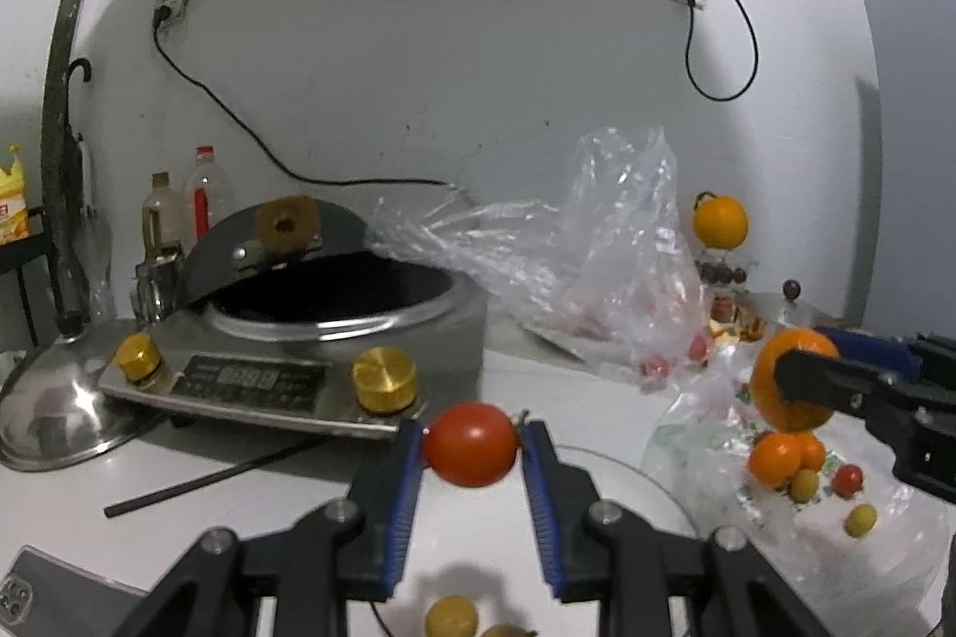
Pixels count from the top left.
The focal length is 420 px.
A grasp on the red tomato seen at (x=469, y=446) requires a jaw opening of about 0.026 m.
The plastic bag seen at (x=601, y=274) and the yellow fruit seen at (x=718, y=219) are 0.329 m apart.
